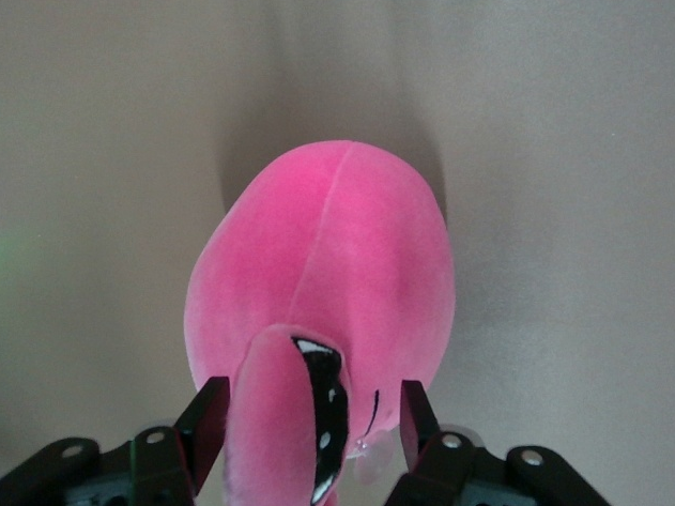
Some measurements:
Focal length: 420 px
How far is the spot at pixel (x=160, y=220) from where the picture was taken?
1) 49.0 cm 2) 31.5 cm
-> 2)
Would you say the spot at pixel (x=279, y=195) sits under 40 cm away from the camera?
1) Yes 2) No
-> 1)
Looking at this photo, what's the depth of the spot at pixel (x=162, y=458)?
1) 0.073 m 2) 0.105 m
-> 2)
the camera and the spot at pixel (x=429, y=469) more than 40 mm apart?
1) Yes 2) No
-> 1)
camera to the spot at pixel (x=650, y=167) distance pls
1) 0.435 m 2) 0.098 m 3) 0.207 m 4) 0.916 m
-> 3)
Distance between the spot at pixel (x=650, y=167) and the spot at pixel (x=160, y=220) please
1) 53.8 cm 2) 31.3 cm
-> 2)
